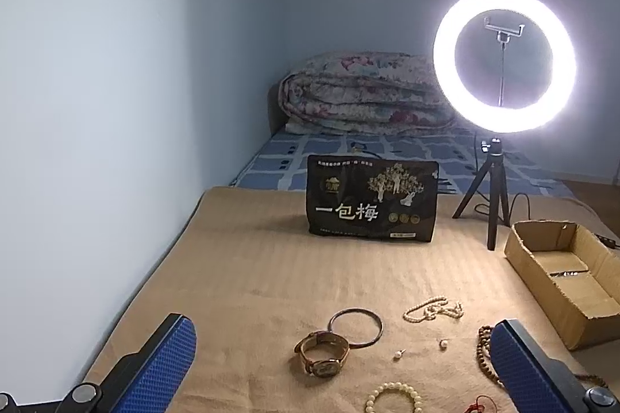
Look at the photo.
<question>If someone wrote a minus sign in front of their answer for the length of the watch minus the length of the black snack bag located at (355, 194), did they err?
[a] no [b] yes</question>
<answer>[a]</answer>
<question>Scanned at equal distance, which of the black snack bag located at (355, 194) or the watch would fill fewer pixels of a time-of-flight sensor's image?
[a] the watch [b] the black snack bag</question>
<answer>[a]</answer>
